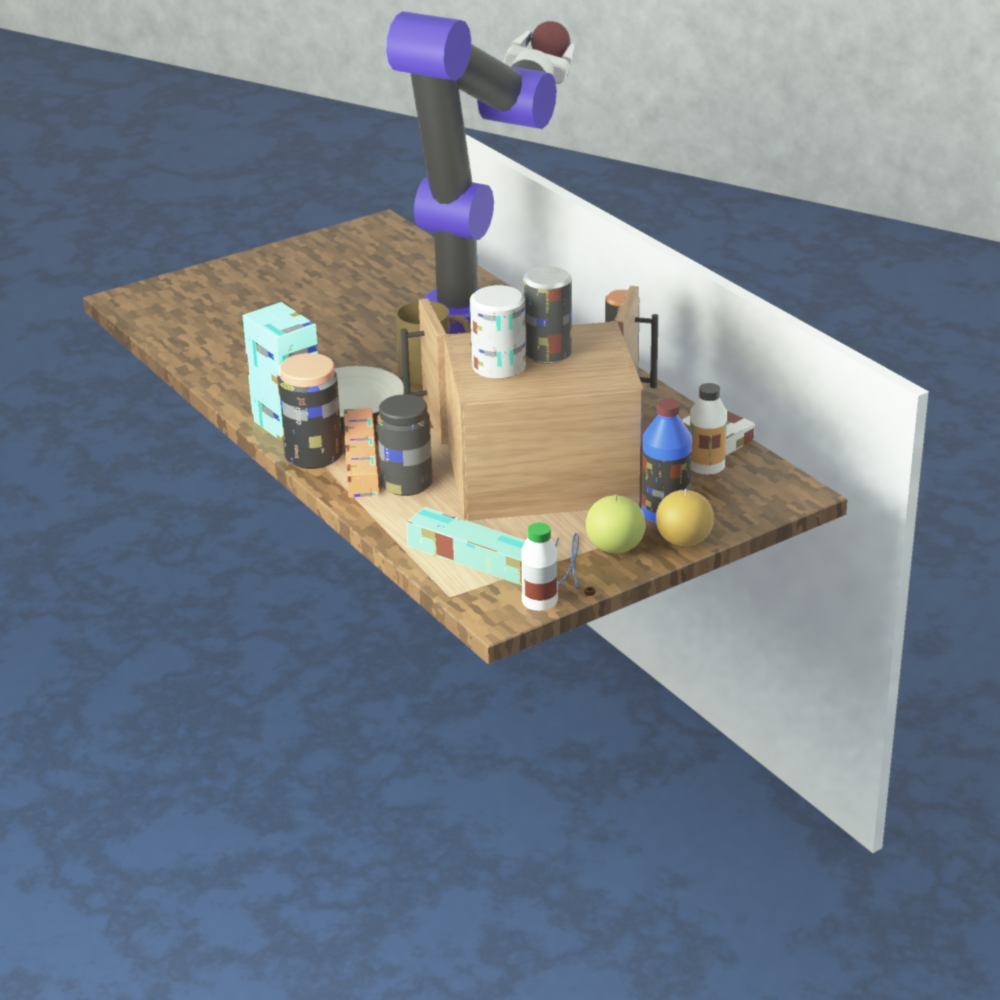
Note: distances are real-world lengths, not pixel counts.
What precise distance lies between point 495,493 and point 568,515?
0.11 meters

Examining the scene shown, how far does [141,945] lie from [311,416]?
0.88 metres

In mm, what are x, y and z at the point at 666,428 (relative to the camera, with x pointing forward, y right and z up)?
(2805, 225, 97)

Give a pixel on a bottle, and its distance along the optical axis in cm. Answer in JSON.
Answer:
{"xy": [665, 457], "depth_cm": 281.2}

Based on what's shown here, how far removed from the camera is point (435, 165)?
10.550ft

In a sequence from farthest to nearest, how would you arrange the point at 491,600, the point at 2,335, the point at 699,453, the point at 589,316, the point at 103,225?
the point at 103,225
the point at 2,335
the point at 589,316
the point at 699,453
the point at 491,600

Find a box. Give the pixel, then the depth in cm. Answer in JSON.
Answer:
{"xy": [360, 453], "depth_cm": 297.3}

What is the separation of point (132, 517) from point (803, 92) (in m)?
2.19

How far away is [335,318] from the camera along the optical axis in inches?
134.61

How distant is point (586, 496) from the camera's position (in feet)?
9.48

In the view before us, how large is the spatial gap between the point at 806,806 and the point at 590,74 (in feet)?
9.22

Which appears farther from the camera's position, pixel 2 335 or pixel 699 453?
pixel 2 335

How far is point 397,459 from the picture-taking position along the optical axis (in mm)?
2906

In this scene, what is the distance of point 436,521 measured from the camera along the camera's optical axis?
2.81 meters

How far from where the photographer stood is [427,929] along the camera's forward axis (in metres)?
3.21

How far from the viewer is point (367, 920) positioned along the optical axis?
3226 millimetres

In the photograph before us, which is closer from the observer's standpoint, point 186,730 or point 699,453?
point 699,453

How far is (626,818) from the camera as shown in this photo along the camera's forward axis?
341.7cm

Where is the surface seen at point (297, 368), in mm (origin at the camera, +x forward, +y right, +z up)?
(2956, -288, 187)
